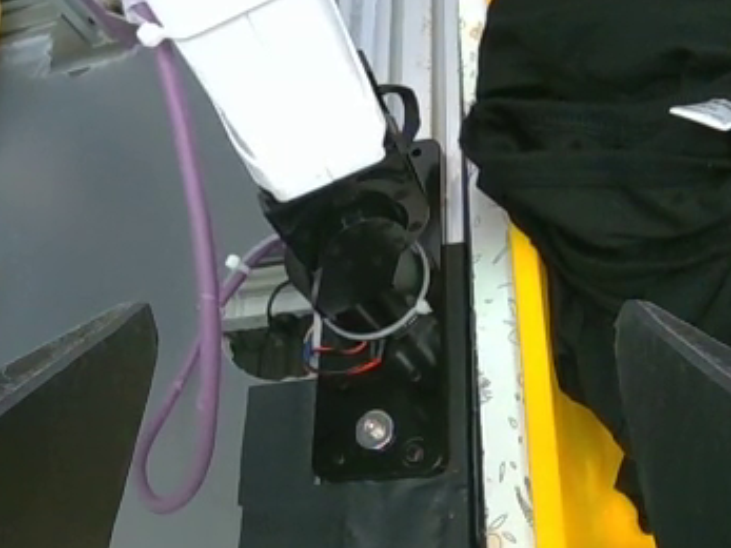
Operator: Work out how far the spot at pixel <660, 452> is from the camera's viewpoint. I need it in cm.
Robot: 12.5 centimetres
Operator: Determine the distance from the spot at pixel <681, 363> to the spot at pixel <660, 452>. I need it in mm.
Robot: 17 millimetres
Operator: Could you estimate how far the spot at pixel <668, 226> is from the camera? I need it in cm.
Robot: 30.6 centimetres
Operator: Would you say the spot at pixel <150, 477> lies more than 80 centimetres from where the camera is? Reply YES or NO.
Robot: NO
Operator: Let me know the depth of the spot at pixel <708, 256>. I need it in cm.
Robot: 30.9 centimetres
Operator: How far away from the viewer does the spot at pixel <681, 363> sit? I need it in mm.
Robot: 116 millimetres
